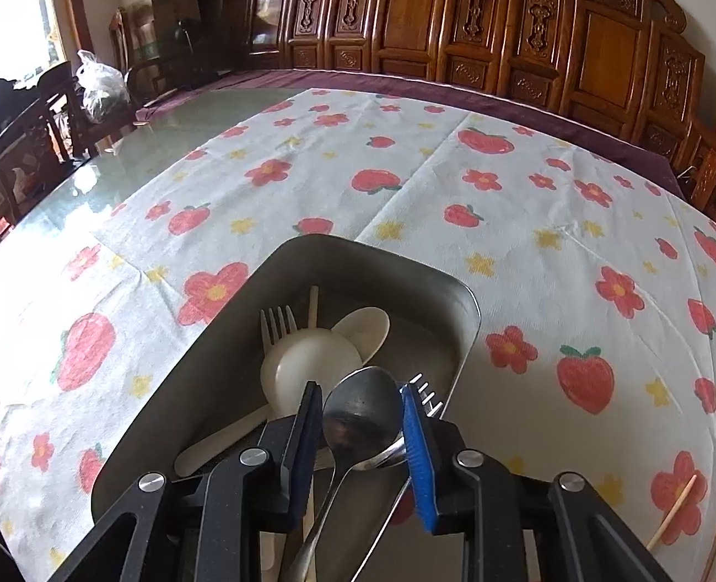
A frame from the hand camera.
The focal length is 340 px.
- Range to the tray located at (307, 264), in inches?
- 8.3 in
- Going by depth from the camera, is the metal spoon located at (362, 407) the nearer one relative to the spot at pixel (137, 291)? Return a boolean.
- true
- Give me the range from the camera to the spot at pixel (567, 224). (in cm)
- 29.2 cm
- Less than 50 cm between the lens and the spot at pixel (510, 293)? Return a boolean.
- true
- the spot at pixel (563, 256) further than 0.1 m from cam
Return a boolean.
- true
